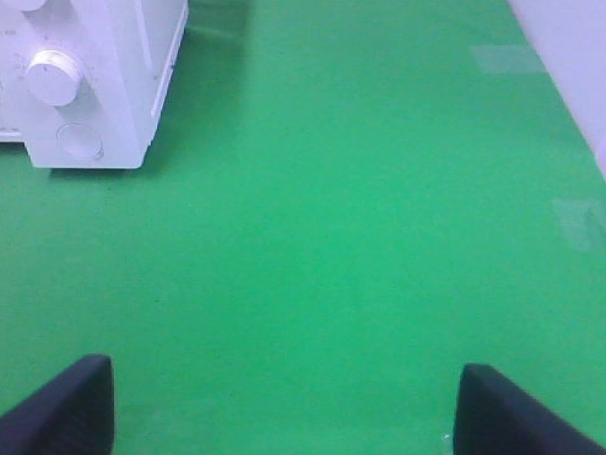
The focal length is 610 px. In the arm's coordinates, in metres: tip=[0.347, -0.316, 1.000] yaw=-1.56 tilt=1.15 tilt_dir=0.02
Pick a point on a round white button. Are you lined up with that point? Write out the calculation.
Round white button: pixel (54, 77)
Where the gripper would land if lowered straight down: below the image
Offset right in the image ≈ -0.161 m
Offset up in the image ≈ 0.330 m
Image right, in the arm's axes = (cos(yaw), sin(yaw)) = (cos(-1.56), sin(-1.56)) = (0.011, -1.000)
Image up, in the arm's axes = (-sin(yaw), cos(yaw)) = (1.000, 0.011)
Move = offset right × image right + offset up × image up = -0.161 × (0.011, -1.000) + 0.330 × (1.000, 0.011) = (0.328, 0.165) m
Target = tip + move = (0.347, -0.316) + (0.328, 0.165) = (0.675, -0.151) m
Length of the move = √(0.328² + 0.165²) = 0.367 m
Lined up (within 0.02 m)? 0.367 ≥ 0.02, so no
